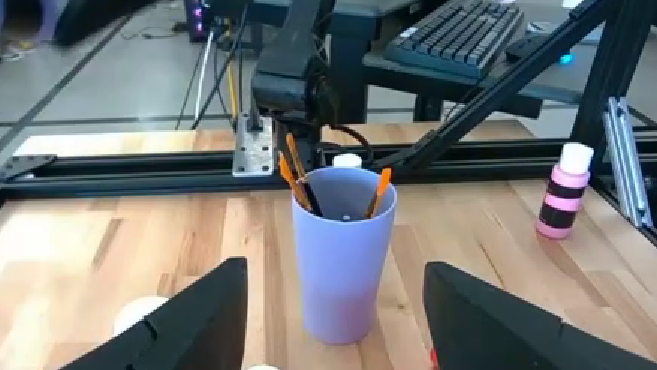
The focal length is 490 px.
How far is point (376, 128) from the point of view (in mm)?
738

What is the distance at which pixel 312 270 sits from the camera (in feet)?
1.198

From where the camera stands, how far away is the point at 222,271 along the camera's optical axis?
0.315 ft

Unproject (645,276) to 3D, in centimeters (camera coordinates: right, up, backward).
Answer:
(30.2, -8.7, -48.0)

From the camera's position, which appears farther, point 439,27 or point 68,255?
point 439,27

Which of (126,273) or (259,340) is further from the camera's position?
(126,273)

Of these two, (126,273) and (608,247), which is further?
(608,247)

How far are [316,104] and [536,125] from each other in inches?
16.37

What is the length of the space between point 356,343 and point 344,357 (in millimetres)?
18

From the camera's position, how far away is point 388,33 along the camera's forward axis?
880 mm

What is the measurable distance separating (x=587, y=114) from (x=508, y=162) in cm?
10.3

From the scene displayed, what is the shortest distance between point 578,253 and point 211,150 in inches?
18.07

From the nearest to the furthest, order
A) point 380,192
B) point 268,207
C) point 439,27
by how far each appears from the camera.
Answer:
point 380,192 < point 268,207 < point 439,27

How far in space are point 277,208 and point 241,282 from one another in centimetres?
46.9

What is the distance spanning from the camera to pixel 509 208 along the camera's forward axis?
57.3 centimetres

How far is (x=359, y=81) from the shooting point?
2.914ft

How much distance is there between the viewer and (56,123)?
2.702 metres

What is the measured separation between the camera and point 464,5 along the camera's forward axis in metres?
1.047

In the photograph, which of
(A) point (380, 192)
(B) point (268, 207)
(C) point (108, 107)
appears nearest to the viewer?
(A) point (380, 192)

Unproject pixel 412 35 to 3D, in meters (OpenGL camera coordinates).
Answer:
(0.141, 0.256, -0.846)

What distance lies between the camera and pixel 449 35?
0.850 metres

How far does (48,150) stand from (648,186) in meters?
0.807

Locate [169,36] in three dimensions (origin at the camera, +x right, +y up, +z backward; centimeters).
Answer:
(-141.6, 131.8, -423.7)
